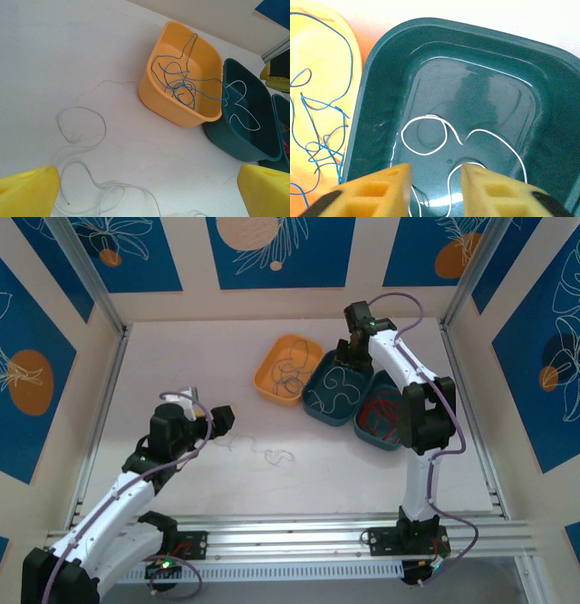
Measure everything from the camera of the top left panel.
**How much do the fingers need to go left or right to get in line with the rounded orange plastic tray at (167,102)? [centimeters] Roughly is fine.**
3 centimeters right.

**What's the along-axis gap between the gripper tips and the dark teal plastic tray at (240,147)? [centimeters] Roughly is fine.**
About 20 centimeters, forward only.

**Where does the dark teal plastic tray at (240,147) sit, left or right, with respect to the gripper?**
Right.

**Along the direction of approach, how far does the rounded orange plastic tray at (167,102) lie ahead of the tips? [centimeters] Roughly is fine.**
Around 19 centimeters to go.

